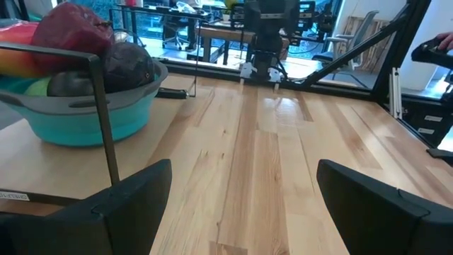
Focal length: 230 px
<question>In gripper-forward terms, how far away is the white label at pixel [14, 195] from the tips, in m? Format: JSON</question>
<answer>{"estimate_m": 0.086}</answer>
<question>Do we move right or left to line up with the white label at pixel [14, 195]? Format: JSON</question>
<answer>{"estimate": "left"}</answer>
